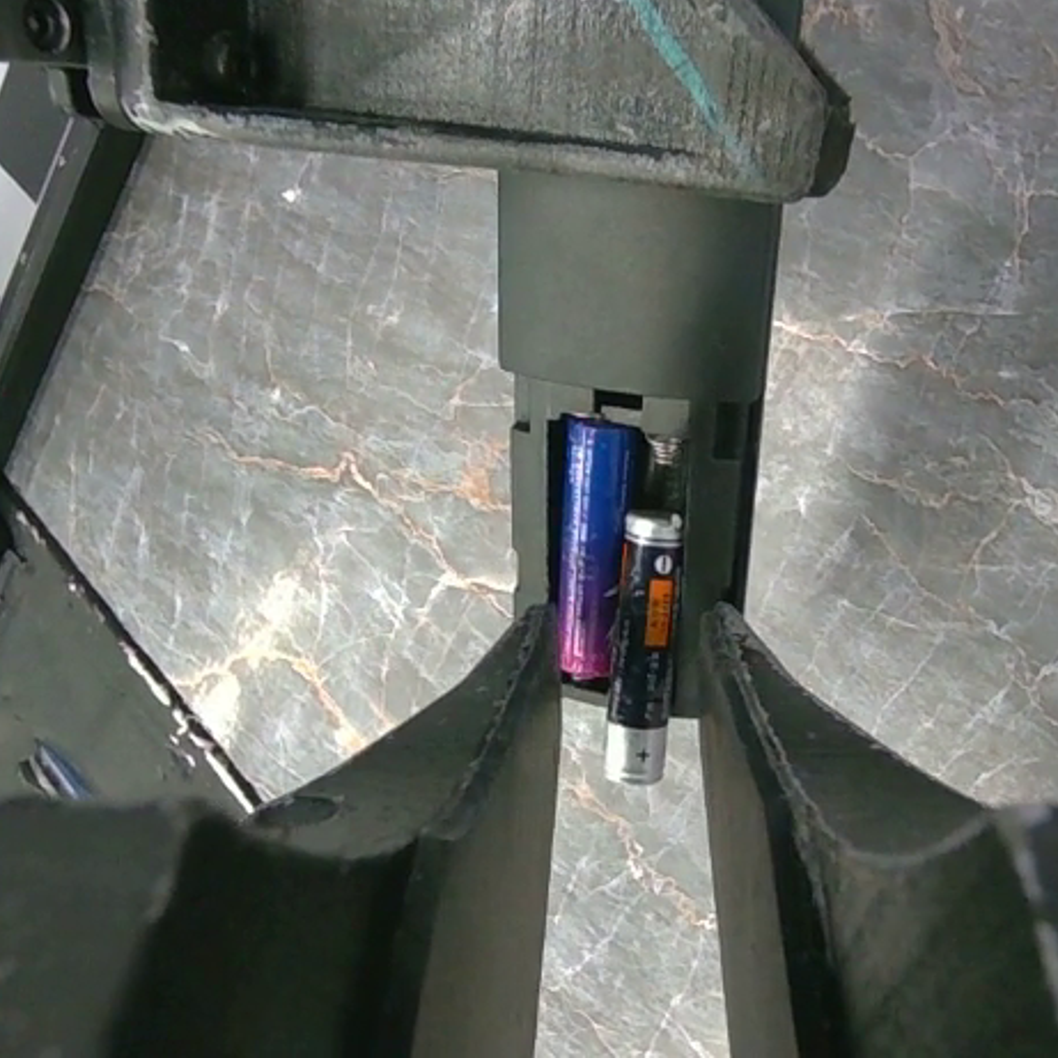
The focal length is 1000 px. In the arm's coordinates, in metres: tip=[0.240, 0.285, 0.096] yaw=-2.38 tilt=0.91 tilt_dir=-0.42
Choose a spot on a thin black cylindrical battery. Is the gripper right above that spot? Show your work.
Thin black cylindrical battery: pixel (655, 531)
Spot straight below the gripper: (629, 622)
Gap right in the image ~ 0.005 m
Gap up in the image ~ 0.014 m
Image right, in the arm's axes = (cos(yaw), sin(yaw)) = (cos(-2.38), sin(-2.38)) = (-0.724, -0.690)
Image up, in the arm's axes = (-sin(yaw), cos(yaw)) = (0.690, -0.724)
Move = gap right * image right + gap up * image up = 0.005 * (-0.724, -0.690) + 0.014 * (0.690, -0.724) = (0.006, -0.014) m
Goal = tip + move = (0.240, 0.285) + (0.006, -0.014) = (0.246, 0.271) m
Length of the move = sqrt(0.006**2 + (-0.014)**2) = 0.015 m
Lined up (within 0.02 m)? 0.015 < 0.02, so yes
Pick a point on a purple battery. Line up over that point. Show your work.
Purple battery: pixel (600, 444)
Spot straight below the gripper: (629, 622)
Gap right in the image ~ -0.001 m
Gap up in the image ~ 0.027 m
Image right, in the arm's axes = (cos(yaw), sin(yaw)) = (cos(-2.38), sin(-2.38)) = (-0.724, -0.690)
Image up, in the arm's axes = (-sin(yaw), cos(yaw)) = (0.690, -0.724)
Move = gap right * image right + gap up * image up = -0.001 * (-0.724, -0.690) + 0.027 * (0.690, -0.724) = (0.019, -0.019) m
Goal = tip + move = (0.240, 0.285) + (0.019, -0.019) = (0.259, 0.266) m
Length of the move = sqrt(0.019**2 + (-0.019)**2) = 0.027 m
Lined up to begin with (within 0.02 m)? 0.027 >= 0.02, so no
